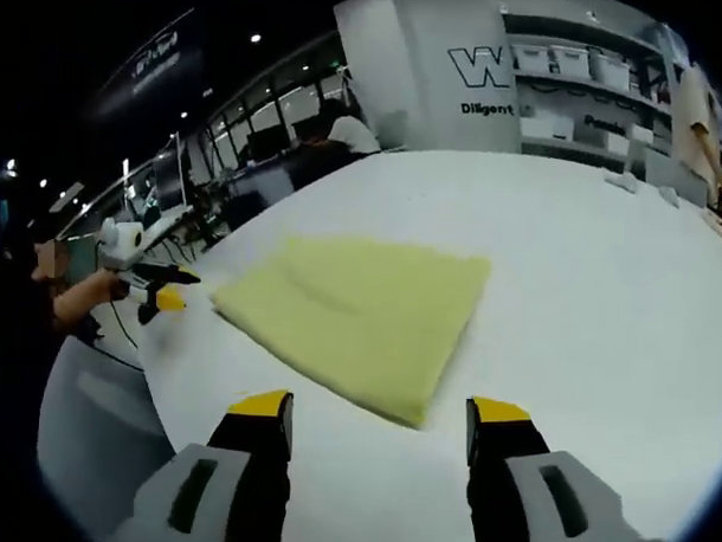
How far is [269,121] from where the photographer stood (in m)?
3.84

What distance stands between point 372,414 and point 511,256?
0.26 meters

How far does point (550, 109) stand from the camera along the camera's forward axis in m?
1.46

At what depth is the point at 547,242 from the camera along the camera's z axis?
0.965ft

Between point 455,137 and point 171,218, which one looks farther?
point 455,137

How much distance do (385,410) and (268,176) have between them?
2.42 m

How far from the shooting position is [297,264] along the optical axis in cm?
39.2

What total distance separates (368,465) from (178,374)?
0.28m

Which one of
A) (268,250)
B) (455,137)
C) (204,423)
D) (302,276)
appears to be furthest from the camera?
(455,137)

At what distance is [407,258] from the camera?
33.3 cm

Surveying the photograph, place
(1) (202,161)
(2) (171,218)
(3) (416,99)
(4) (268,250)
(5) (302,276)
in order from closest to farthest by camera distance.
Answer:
(5) (302,276), (4) (268,250), (2) (171,218), (3) (416,99), (1) (202,161)

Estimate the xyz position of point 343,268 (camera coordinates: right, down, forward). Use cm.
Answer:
(-2.4, -0.4, 34.9)

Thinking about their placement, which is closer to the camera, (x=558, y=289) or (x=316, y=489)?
(x=316, y=489)

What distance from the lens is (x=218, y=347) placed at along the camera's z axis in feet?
0.93

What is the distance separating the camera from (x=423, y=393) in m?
0.18

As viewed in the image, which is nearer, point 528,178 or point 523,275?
point 523,275

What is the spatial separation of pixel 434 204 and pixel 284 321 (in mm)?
359

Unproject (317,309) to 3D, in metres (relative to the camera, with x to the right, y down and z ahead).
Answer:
(-0.053, 0.046, 0.298)

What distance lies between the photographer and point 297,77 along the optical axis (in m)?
3.08

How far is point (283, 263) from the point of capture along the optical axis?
16.07 inches

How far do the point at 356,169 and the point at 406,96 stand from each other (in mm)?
1713

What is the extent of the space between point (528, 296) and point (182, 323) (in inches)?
20.46

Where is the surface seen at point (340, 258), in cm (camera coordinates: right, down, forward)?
(-3.1, -1.9, 37.3)
